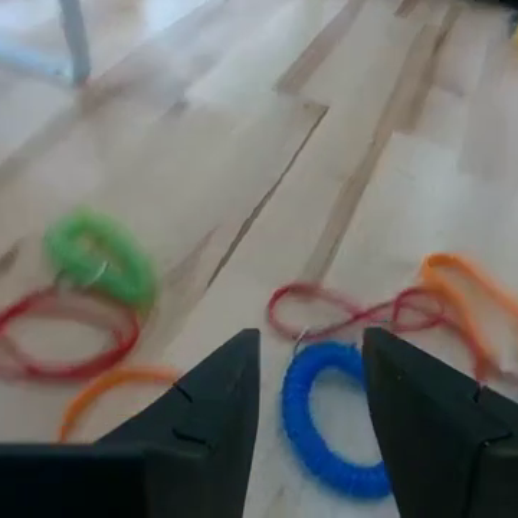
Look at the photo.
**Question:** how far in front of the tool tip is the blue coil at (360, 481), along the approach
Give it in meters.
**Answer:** I'd say 0.024 meters.

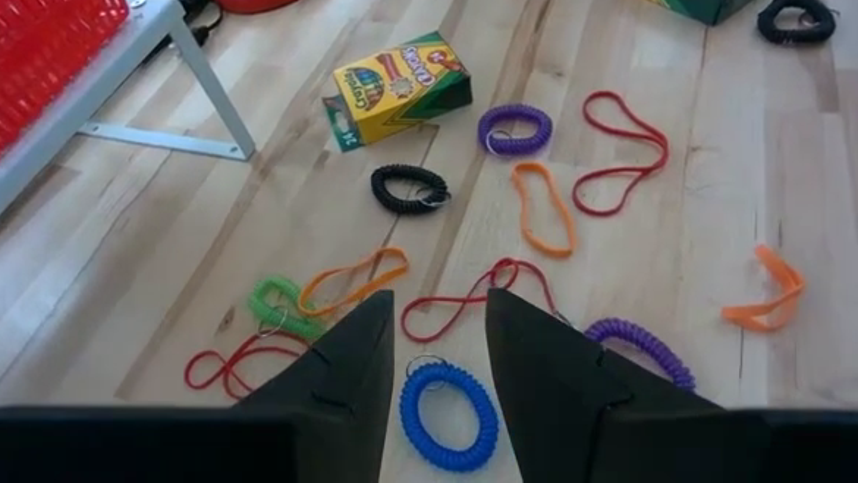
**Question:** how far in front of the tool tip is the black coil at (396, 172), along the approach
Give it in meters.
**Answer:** I'd say 0.248 meters.

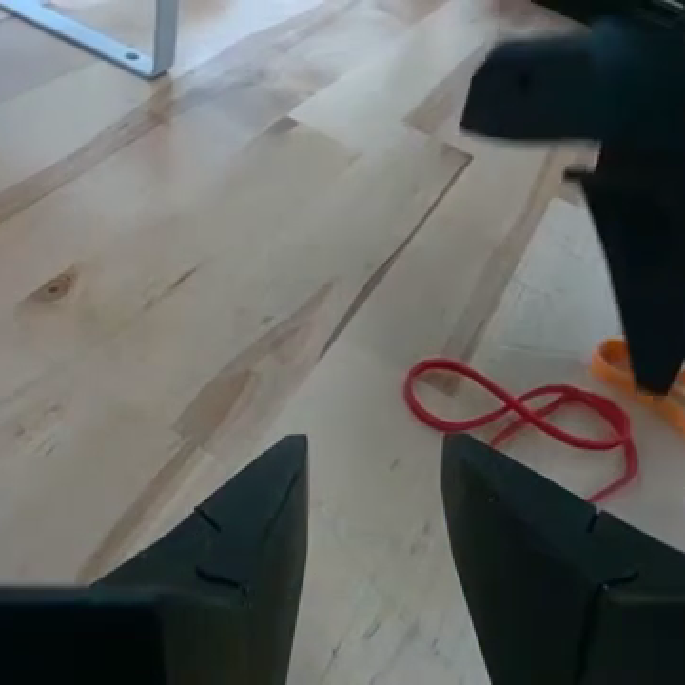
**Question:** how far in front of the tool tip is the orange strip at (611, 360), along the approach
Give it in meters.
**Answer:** I'd say 0.123 meters.

